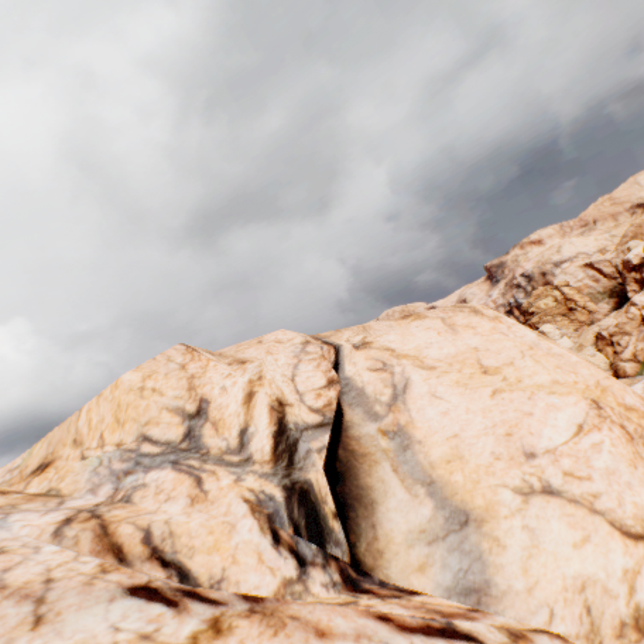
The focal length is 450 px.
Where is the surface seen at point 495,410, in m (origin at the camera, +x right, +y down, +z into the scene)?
(3.99, 2.09, 10.73)

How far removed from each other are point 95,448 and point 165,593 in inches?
194

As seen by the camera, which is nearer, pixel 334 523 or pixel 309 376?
pixel 334 523

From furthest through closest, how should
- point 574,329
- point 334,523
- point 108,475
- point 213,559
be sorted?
point 574,329 → point 334,523 → point 108,475 → point 213,559

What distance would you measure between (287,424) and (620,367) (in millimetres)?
43444

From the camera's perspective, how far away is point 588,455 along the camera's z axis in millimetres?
9766

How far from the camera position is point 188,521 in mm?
5955

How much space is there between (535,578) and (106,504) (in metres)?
7.17

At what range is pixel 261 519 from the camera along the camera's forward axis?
6.40 meters

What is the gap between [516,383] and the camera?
37.8ft

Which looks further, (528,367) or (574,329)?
(574,329)

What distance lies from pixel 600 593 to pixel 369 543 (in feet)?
12.8

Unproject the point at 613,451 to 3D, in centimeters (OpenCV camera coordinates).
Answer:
(616, 278, 993)

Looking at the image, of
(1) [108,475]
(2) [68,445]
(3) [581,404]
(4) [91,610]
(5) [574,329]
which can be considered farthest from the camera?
(5) [574,329]

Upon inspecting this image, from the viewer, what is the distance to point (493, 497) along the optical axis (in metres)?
8.90

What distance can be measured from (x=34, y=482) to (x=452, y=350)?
32.9 ft

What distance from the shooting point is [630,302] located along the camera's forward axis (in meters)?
45.3

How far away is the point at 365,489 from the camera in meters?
8.93

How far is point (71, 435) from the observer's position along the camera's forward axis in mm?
8793

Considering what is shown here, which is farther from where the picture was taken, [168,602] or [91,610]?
[168,602]

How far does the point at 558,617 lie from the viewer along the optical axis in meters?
7.56

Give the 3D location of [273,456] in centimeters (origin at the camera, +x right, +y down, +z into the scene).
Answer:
(-87, 237, 780)

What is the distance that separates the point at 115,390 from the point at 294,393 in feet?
11.6
